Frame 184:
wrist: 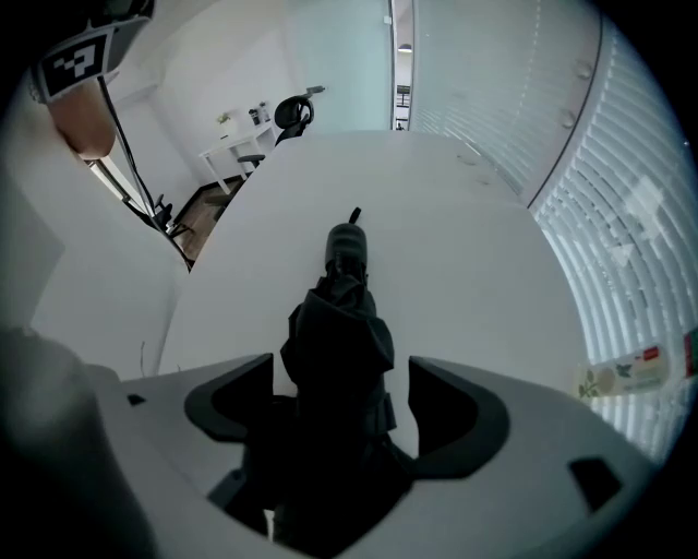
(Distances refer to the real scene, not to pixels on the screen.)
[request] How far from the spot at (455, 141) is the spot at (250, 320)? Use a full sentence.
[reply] The distance from the spot at (250, 320) to the spot at (455, 141) is 68.0 centimeters.
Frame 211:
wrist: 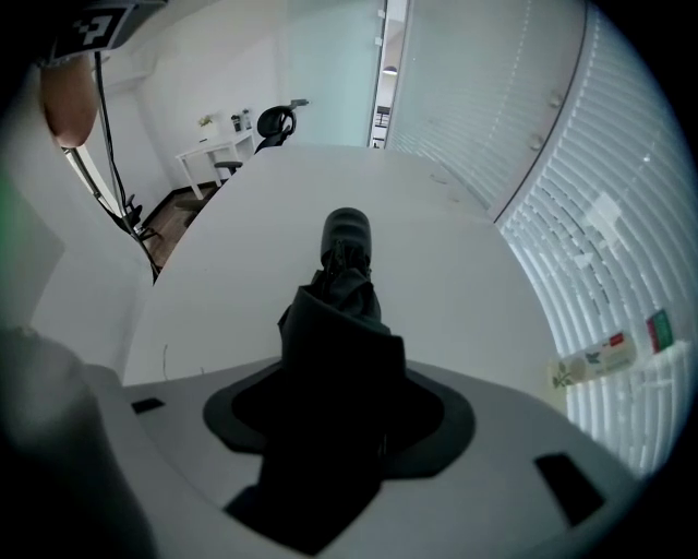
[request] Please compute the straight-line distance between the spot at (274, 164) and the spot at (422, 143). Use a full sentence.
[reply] A straight line from the spot at (274, 164) to the spot at (422, 143) would be 69.8 centimeters long.
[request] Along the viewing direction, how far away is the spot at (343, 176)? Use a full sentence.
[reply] In this image, the depth of the spot at (343, 176) is roughly 31.5 centimeters.
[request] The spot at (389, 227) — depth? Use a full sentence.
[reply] Along the camera's viewing axis, the spot at (389, 227) is 23.7 centimeters out.
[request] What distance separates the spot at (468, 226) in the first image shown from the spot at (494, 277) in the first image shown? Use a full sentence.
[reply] A string stretched from the spot at (468, 226) in the first image shown to the spot at (494, 277) in the first image shown would measure 8.4 centimeters.
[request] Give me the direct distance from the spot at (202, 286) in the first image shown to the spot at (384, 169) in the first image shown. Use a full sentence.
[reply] A straight line from the spot at (202, 286) in the first image shown to the spot at (384, 169) in the first image shown would be 36.5 centimeters long.
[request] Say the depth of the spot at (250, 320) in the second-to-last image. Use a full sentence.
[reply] The estimated depth of the spot at (250, 320) in the second-to-last image from the camera is 16.4 centimeters.
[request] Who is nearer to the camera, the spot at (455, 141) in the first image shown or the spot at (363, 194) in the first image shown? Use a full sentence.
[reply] Between the spot at (455, 141) in the first image shown and the spot at (363, 194) in the first image shown, the one closer to the camera is the spot at (363, 194) in the first image shown.
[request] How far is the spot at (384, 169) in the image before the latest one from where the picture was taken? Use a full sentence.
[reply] Seen from the camera, the spot at (384, 169) in the image before the latest one lies at a depth of 28.0 centimeters.
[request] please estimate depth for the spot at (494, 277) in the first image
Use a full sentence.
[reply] The scene depth at the spot at (494, 277) in the first image is 16.5 centimeters.
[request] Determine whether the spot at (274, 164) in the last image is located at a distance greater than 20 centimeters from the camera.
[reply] yes
